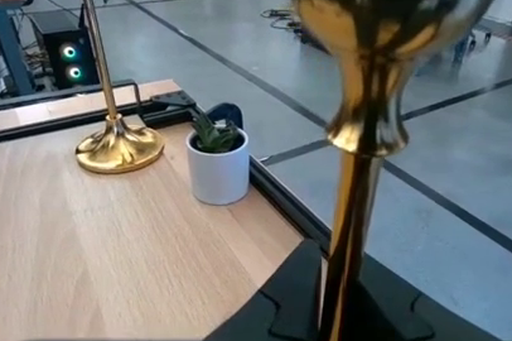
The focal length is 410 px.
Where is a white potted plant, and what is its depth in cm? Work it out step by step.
Location: (216, 139)
Endpoints: (188, 158), (249, 154)
Size in pixels = sqrt((249 - 188)**2 + (158 - 154)**2) = 61 px
Real size ~ 7.2 cm
Depth = focal length * real size / size in pixels = 410 * 7.2 / 61 = 48.4 cm
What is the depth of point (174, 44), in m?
3.574
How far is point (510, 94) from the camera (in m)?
3.033
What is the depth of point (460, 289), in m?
1.522
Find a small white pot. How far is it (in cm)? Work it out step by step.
Location: (220, 171)
Endpoints: (189, 169), (248, 165)
Size in pixels = sqrt((248 - 189)**2 + (169 - 165)**2) = 59 px
Real size ~ 7.0 cm
Depth = focal length * real size / size in pixels = 410 * 7.0 / 59 = 48.6 cm
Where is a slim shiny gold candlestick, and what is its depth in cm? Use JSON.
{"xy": [385, 11], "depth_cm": 5.3}
